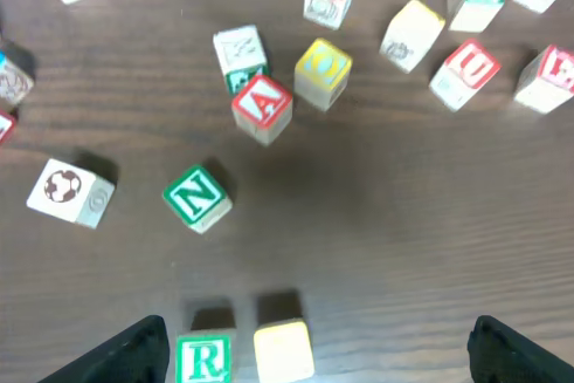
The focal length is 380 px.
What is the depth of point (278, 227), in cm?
25.9
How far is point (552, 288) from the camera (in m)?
0.265
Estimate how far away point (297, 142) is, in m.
0.273
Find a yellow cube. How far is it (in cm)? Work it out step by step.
Position in the image: (285, 367)
Edge pixels: (277, 324), (289, 382)
Span in the image = √((289 − 277)² + (382 − 324)²) = 59 px
True span ≈ 3.2 cm
Depth = focal length × true span ÷ span in the image = 380 × 3.2 ÷ 59 = 20.6 cm
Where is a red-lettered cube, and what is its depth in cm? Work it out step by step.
Position in the image: (262, 102)
Edge pixels: (241, 91), (285, 126)
Span in the image = √((285 − 241)² + (126 − 91)²) = 56 px
True span ≈ 3.7 cm
Depth = focal length × true span ÷ span in the image = 380 × 3.7 ÷ 56 = 25.1 cm
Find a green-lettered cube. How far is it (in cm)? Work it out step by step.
Position in the image: (194, 196)
Edge pixels: (179, 215), (217, 182)
Span in the image = √((217 − 179)² + (215 − 182)²) = 50 px
True span ≈ 3.0 cm
Depth = focal length × true span ÷ span in the image = 380 × 3.0 ÷ 50 = 22.8 cm
